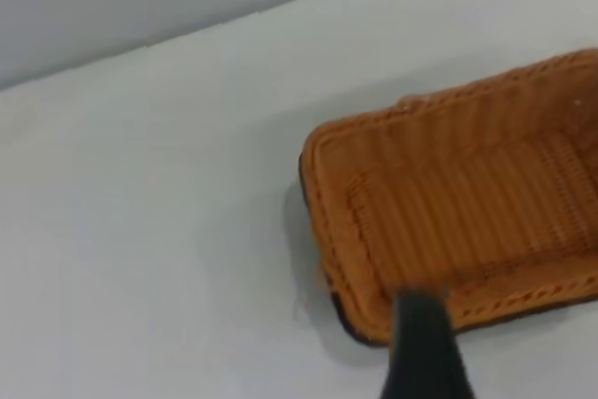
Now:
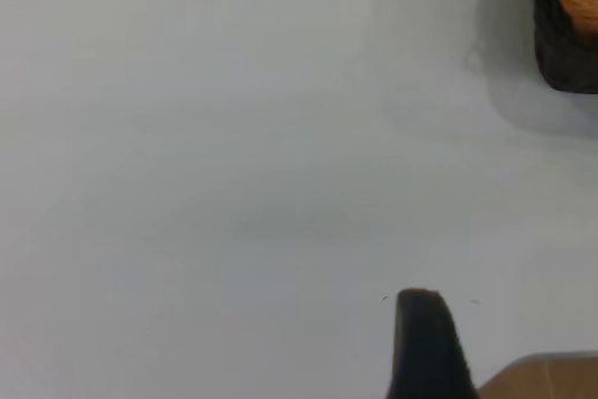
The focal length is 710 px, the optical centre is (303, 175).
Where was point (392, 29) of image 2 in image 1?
[225, 322]
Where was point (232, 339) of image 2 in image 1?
out of view
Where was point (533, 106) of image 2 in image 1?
[355, 357]
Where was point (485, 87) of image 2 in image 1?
[314, 352]
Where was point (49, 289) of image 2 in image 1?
out of view
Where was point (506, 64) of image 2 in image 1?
[324, 324]
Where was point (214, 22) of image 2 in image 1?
[69, 370]
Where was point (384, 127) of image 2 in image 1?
out of view
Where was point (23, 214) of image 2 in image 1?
out of view
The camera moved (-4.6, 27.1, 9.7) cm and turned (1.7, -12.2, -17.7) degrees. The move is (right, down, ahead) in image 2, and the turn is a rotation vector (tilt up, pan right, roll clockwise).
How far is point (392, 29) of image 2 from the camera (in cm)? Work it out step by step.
Match in image 1: (225, 322)
Lens distortion: small
Without the rotation = (225, 322) rotated by (-1.7, 12.2, 17.7) degrees = (330, 335)
Shift in y = 335 − 29 = 306 px
Pixels from centre = 335 − 175 = 160 px
Depth = (focal length × move down − pixels from centre × move ahead) ÷ shift = (710 × 27.1 − 160 × 9.7) ÷ 306 = (19241 − 1552) ÷ 306 = 17689 ÷ 306 = 57.8 cm
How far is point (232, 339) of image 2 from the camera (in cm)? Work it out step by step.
Match in image 1: out of view, so can't triangulate
Depth by eye ≈ 47.1 cm
